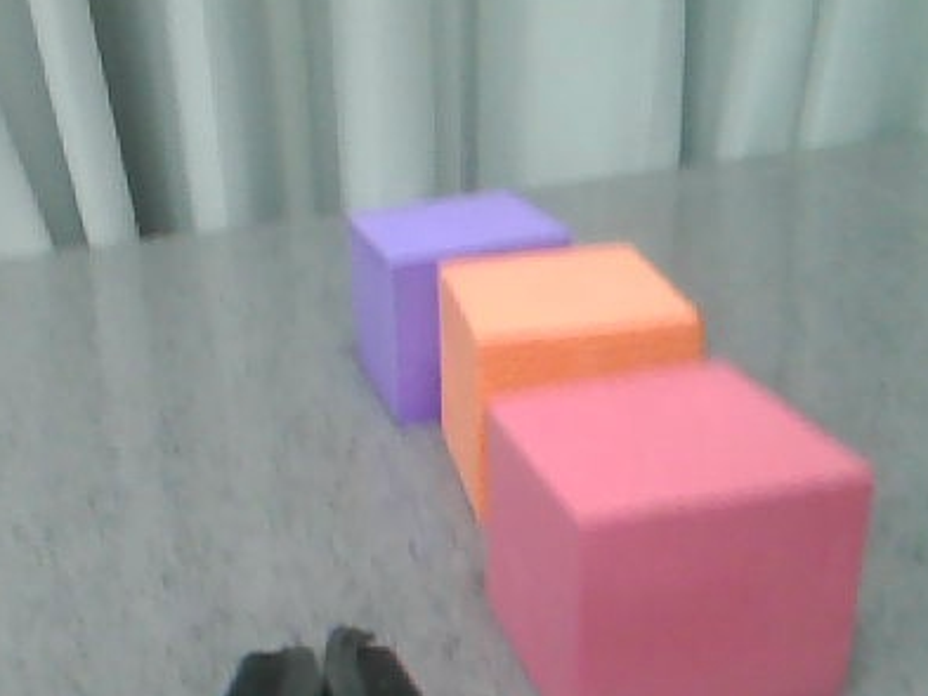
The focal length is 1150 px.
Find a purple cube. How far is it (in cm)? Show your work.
Location: (400, 244)
Endpoints: (361, 361), (489, 191)
Apparent size = √((489 − 361)² + (361 − 191)²) = 213 px
True size ≈ 7.6 cm
Depth = focal length × true size / apparent size = 1150 × 7.6 / 213 = 41.0 cm
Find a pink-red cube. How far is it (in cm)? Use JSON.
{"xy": [678, 522], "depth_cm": 21.9}
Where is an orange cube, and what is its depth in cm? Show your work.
Location: (537, 319)
Endpoints: (443, 405), (641, 257)
Apparent size = √((641 − 443)² + (405 − 257)²) = 247 px
True size ≈ 7.2 cm
Depth = focal length × true size / apparent size = 1150 × 7.2 / 247 = 33.5 cm
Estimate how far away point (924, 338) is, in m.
0.41
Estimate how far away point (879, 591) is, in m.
0.28
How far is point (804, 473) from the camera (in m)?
0.22
